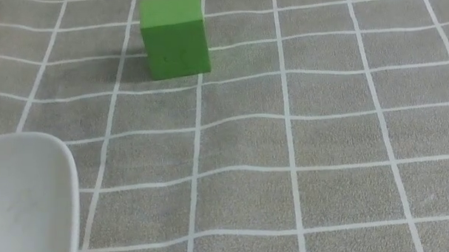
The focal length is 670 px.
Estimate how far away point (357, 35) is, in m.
0.414
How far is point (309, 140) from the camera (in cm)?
34.3
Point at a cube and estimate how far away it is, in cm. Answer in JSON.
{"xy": [170, 13], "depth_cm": 38.4}
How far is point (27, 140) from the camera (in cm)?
31.6
